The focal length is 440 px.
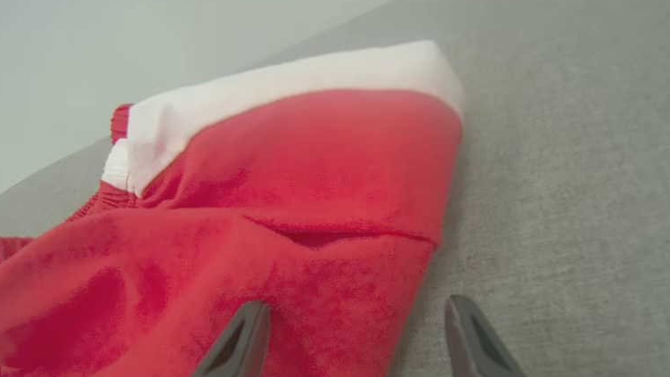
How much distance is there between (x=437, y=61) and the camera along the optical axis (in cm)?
13.4

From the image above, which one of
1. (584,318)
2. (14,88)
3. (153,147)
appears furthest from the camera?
(14,88)

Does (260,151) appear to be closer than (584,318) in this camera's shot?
No

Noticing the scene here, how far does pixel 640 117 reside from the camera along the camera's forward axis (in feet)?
0.44

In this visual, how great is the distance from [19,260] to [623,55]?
20.5cm

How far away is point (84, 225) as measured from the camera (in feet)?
0.41

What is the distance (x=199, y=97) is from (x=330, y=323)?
86 mm

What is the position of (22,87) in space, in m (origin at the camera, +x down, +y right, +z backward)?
(-0.132, -0.415, -0.621)

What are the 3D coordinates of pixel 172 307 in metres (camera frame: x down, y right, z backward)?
(0.032, -0.043, -0.114)

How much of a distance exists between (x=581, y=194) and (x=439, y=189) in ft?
0.14

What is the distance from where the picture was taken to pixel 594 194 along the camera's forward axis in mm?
122

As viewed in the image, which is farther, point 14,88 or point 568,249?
point 14,88

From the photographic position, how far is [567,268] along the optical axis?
0.11 meters

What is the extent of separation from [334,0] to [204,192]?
1.335 feet

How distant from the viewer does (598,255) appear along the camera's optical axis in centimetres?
10.9

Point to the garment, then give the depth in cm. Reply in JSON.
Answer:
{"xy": [281, 209], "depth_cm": 12.1}

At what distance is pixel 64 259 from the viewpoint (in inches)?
4.91

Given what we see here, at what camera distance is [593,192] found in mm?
123
